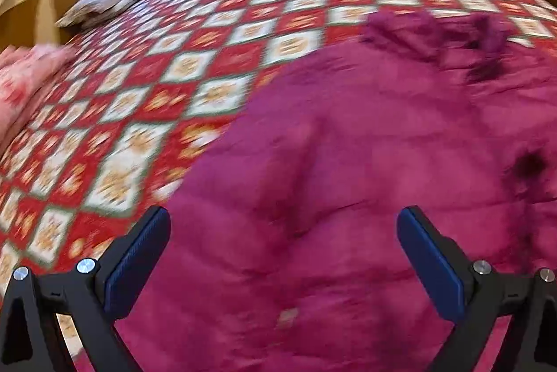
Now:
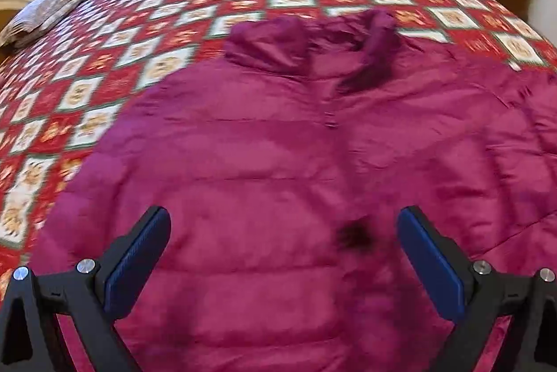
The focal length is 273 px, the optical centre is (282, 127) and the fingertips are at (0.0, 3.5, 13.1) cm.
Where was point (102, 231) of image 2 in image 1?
[290, 187]
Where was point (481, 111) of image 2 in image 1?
out of view
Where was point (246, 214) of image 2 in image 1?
[431, 165]
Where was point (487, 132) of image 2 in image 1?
out of view
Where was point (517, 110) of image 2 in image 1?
out of view
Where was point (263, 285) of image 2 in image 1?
[454, 220]
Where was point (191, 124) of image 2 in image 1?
[365, 93]
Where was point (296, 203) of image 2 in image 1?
[459, 160]
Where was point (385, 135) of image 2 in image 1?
[508, 115]
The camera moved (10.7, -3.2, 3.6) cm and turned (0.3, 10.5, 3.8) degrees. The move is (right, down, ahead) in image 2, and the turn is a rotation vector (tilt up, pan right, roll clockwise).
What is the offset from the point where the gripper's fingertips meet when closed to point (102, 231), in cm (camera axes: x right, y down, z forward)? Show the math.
Same point in image 1: (290, 187)
Lens distortion: too large to triangulate
Depth: about 16.1 cm
Right of the camera: about -13.6 cm
Down from the camera: about 7.7 cm
Offset = (right, down, depth) - fingertips = (-13.6, 7.7, 16.1) - (0.0, 3.5, 13.1) = (-13.6, 4.2, 3.0) cm
Would the fingertips close on that exact spot? no
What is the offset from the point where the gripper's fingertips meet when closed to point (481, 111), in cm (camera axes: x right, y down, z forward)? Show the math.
Same point in image 1: out of view, so can't triangulate
Depth: about 19.1 cm
Right of the camera: about 17.3 cm
Down from the camera: about -1.5 cm
Offset = (right, down, depth) - fingertips = (17.3, -1.5, 19.1) - (0.0, 3.5, 13.1) = (17.3, -5.0, 6.0) cm
Would the fingertips close on that exact spot? no
